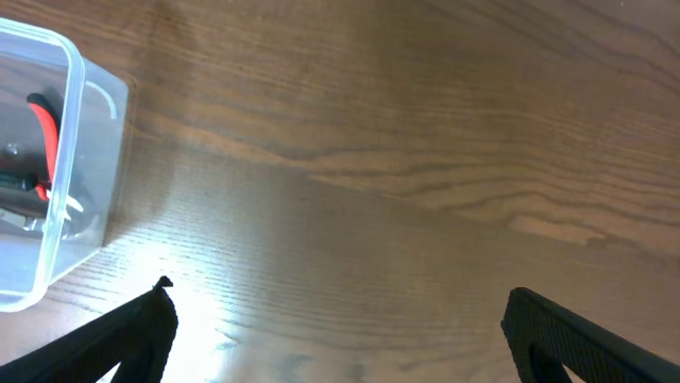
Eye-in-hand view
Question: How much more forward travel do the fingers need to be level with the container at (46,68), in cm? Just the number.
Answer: 24.3

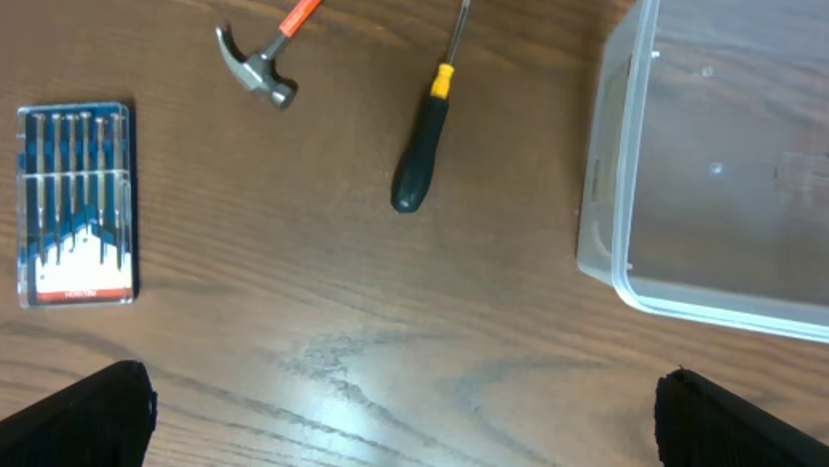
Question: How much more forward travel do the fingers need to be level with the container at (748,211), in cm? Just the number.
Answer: 23.5

